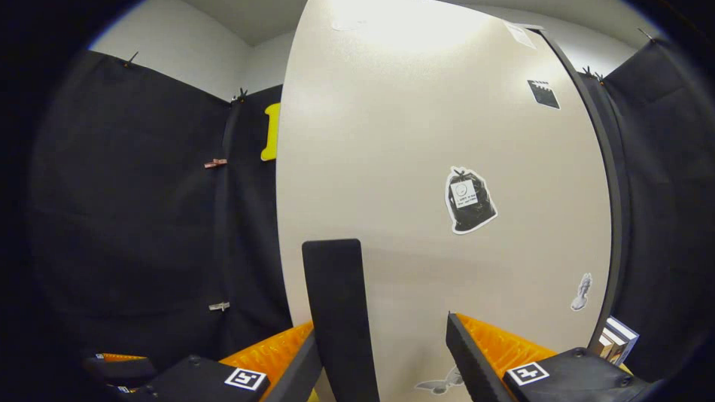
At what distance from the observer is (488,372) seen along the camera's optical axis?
0.063m

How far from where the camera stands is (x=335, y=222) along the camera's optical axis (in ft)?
0.524

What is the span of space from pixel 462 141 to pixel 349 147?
0.085 meters

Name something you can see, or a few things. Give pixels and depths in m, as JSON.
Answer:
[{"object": "handle", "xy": [341, 312], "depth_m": 0.121}, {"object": "door", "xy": [426, 123], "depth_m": 0.169}]

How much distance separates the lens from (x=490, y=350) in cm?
8.1

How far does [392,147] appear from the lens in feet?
0.547

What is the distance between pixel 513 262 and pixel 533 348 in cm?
10.2

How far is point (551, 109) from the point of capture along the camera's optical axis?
0.172 m

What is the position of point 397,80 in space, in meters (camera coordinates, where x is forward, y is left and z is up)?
(0.174, -0.030, 0.113)

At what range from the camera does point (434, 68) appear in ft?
0.577

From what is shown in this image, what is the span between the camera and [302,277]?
0.154m

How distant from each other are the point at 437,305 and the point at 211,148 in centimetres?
109.8

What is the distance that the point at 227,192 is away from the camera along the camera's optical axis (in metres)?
0.907

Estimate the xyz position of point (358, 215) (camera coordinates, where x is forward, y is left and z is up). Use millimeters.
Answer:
(161, -1, -11)

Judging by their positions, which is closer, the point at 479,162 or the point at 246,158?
the point at 479,162

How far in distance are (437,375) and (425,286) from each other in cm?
10.0

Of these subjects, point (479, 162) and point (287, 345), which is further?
point (479, 162)

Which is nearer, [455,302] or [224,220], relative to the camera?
[455,302]
